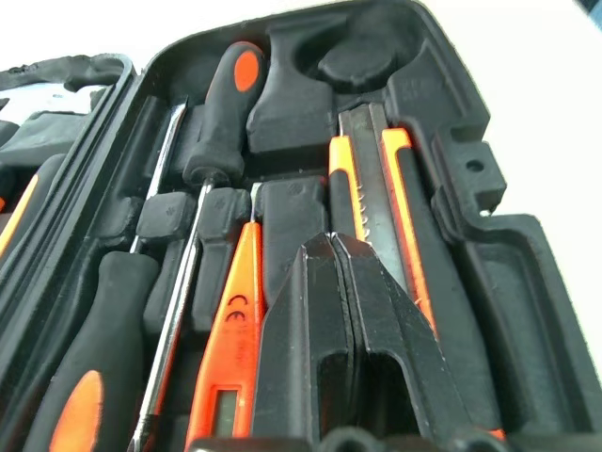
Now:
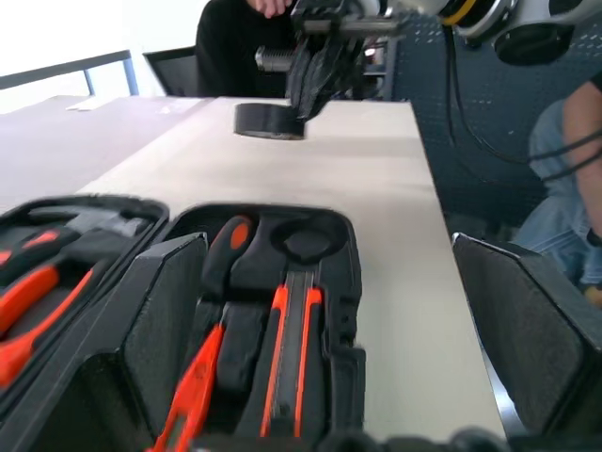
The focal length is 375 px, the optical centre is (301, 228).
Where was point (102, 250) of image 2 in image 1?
[48, 143]
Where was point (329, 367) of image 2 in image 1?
[472, 260]
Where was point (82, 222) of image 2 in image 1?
[15, 110]
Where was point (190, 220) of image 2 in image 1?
[167, 69]
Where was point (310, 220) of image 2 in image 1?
[351, 24]
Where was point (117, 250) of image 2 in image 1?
[69, 136]
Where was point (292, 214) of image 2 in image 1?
[319, 20]
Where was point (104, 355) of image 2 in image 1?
on the gripper
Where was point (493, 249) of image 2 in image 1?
on the gripper
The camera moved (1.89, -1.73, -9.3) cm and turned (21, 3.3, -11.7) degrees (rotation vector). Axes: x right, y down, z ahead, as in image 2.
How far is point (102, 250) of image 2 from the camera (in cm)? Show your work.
Same point in image 1: (48, 143)
Lens distortion: small
Without the rotation = (48, 143) rotated by (-21, -3.3, 11.7) degrees = (35, 229)
Shift in x = 35 - 102 = -67 px
Pixels from centre = 35 - 301 = -266 px
Depth = (focal length * move right - pixels from centre * move ahead) / shift = (375 * 1.89 - (-266) * (-9.3)) / (-67) = (708.75 - 2473.8) / (-67) = -1765.05 / (-67) = 26.3 cm
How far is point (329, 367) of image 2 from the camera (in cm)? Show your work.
Same point in image 1: (472, 260)
Lens distortion: small
Without the rotation = (472, 260) rotated by (-21, -3.3, 11.7) degrees = (440, 443)
Shift in x = 440 - 329 = 111 px
Pixels from centre = 440 - 301 = 139 px
Depth = (focal length * move right - pixels from centre * move ahead) / shift = (375 * 1.89 - 139 * (-9.3)) / 111 = (708.75 - (-1292.7)) / 111 = 2001.45 / 111 = 18.0 cm
